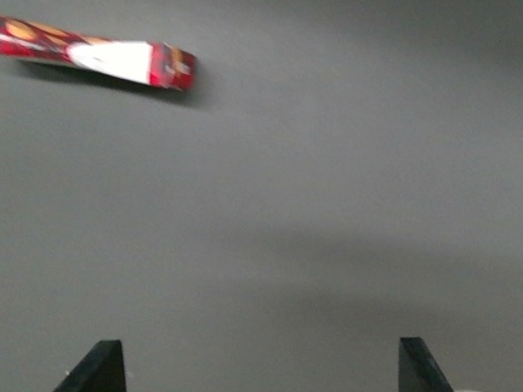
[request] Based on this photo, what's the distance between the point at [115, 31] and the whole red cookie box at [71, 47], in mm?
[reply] 111
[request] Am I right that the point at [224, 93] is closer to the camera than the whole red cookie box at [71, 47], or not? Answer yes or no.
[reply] No
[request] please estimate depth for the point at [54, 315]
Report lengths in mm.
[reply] 627
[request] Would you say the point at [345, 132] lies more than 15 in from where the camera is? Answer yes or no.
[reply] Yes
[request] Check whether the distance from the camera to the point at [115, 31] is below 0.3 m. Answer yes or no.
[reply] No
